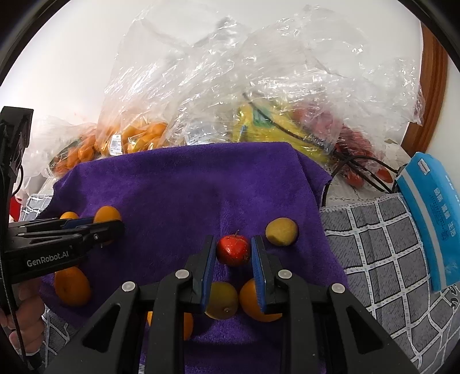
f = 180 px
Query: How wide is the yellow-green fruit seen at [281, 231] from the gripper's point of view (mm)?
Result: roughly 26 mm
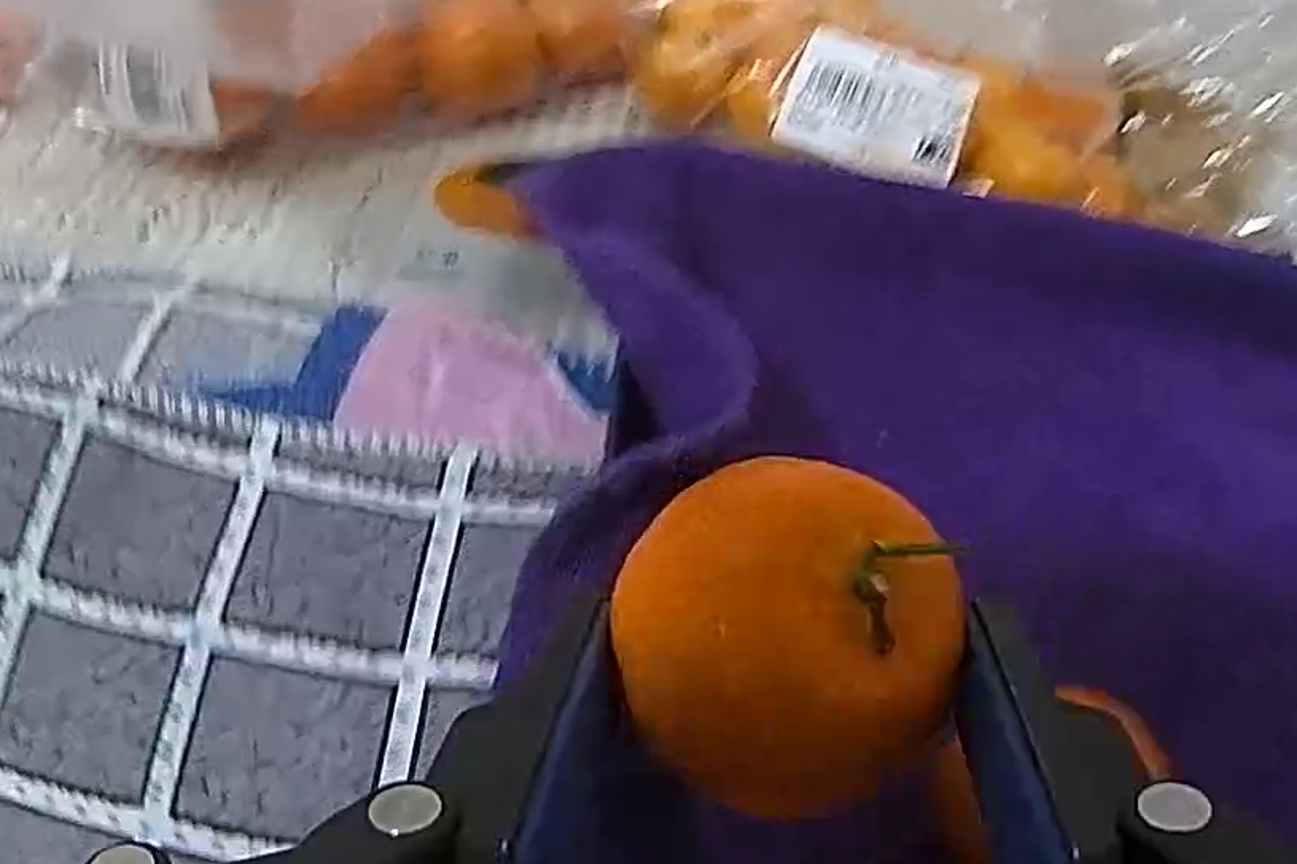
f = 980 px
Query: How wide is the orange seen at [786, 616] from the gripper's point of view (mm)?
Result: roughly 40 mm
